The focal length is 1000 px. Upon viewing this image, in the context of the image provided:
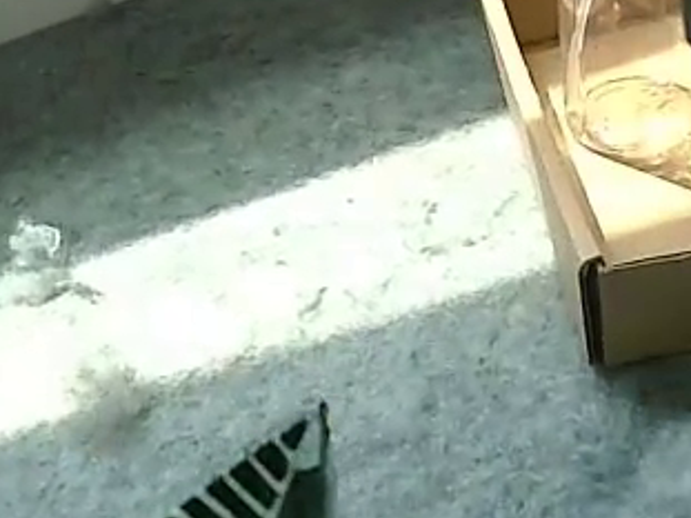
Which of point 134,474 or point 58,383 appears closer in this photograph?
point 134,474

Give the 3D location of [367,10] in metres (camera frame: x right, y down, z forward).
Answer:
(0.009, -0.099, 0.402)

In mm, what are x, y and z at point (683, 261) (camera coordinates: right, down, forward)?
(76, 1, 225)

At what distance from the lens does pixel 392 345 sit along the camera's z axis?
28.6cm

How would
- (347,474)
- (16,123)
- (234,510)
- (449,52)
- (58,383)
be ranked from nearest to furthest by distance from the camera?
(234,510), (347,474), (58,383), (449,52), (16,123)

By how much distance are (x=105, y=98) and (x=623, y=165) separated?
0.684 ft

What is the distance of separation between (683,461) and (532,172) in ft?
0.36

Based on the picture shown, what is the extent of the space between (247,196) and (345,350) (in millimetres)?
79

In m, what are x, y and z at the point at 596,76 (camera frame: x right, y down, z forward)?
(0.084, -0.061, 0.338)

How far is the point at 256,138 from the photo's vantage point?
364 millimetres

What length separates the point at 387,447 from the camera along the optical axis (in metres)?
0.26

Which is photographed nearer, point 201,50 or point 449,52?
point 449,52

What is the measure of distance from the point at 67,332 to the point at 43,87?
14.1 cm

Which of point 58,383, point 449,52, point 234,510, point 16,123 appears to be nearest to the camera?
point 234,510

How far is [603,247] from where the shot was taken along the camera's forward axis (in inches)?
9.39

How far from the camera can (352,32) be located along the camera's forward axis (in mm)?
394

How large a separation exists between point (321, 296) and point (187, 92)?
0.13 m

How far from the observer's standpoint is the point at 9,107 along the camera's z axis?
41.6 cm

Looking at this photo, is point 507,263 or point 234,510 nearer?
point 234,510

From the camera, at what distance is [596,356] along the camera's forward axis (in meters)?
0.25

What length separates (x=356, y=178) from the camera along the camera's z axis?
33.7 cm

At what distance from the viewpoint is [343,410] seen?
0.28m

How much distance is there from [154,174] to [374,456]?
15.2 centimetres
